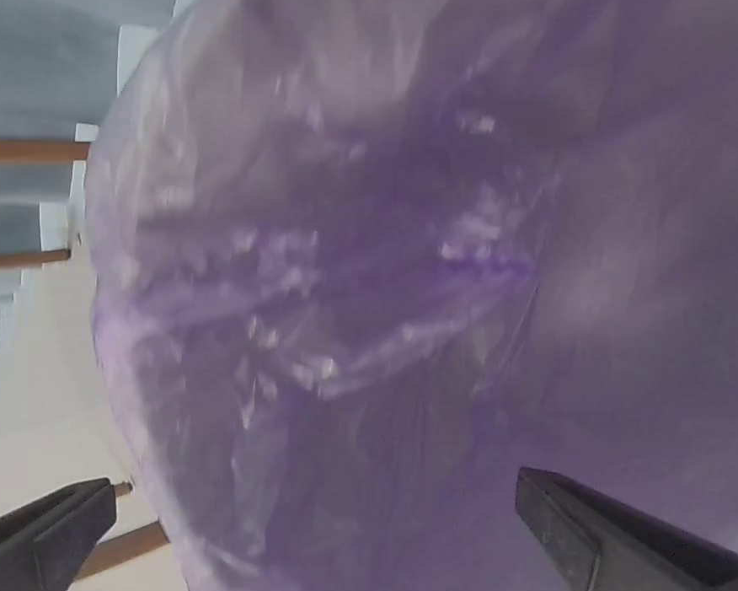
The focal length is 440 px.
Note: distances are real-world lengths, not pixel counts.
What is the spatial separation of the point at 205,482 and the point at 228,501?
0.033 ft

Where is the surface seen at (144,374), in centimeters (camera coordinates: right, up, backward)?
(-7.5, -2.8, -13.4)

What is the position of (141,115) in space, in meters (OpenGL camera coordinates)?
(-0.062, 0.049, -0.103)

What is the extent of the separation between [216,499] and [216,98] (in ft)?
0.42

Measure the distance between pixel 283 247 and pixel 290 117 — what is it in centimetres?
4.4

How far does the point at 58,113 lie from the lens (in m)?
0.42

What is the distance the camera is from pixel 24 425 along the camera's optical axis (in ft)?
3.29

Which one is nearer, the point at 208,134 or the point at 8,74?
the point at 208,134

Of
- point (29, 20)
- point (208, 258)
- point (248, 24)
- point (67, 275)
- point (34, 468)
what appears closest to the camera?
point (248, 24)

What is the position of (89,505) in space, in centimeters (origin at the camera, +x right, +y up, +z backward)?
(-5.8, -4.6, -7.7)

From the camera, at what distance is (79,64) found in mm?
422

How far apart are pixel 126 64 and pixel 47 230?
1.253ft

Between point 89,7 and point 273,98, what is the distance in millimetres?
420

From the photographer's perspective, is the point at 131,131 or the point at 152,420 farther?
the point at 152,420

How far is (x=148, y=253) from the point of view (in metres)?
0.12

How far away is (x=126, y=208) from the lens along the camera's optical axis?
0.12 metres

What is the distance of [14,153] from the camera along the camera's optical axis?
33.8cm

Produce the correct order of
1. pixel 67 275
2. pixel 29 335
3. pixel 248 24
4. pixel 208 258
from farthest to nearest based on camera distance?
pixel 29 335 > pixel 67 275 > pixel 208 258 > pixel 248 24

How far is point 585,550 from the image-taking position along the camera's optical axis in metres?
0.07

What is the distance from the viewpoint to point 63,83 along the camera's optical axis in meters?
0.41

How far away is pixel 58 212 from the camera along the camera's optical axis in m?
0.65

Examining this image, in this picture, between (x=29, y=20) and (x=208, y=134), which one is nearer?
(x=208, y=134)

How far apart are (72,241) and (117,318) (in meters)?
0.69
